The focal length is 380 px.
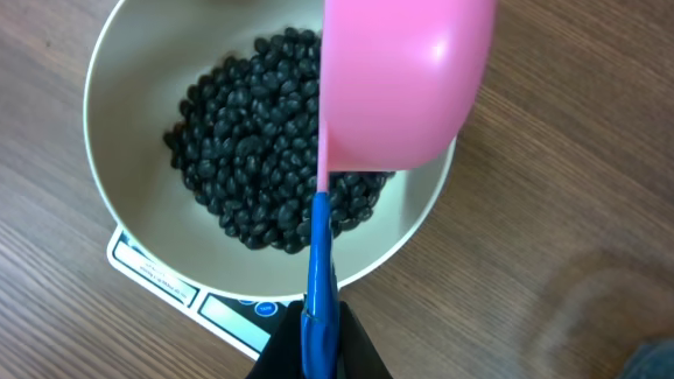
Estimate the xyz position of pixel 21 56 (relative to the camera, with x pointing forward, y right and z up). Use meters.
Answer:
(0.272, -0.239, 0.101)

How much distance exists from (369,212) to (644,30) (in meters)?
0.227

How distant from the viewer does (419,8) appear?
92mm

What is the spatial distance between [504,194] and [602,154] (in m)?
0.070

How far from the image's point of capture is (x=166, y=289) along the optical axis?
25.7cm

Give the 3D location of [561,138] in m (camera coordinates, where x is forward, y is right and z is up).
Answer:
(0.261, 0.152, 0.035)

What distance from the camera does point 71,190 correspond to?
274 mm

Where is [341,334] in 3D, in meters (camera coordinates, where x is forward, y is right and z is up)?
(0.074, 0.001, -0.028)

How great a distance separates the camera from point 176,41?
0.641ft

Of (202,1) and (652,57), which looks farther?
(652,57)

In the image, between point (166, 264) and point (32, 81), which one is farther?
point (32, 81)

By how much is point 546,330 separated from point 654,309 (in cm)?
7.1

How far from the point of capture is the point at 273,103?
0.703ft

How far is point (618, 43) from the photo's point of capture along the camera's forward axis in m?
0.257

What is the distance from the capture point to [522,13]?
25.9 centimetres

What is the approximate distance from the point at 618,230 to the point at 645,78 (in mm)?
103

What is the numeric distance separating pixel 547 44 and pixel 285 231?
0.216 meters

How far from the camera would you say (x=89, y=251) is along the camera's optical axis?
10.83 inches

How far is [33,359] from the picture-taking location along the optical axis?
280mm

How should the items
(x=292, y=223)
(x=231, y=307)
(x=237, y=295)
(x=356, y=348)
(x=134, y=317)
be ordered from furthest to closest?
1. (x=134, y=317)
2. (x=231, y=307)
3. (x=292, y=223)
4. (x=237, y=295)
5. (x=356, y=348)

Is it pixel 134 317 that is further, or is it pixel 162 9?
pixel 134 317

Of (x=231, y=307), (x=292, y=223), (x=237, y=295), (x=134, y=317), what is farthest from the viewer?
(x=134, y=317)

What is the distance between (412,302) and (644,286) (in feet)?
0.508
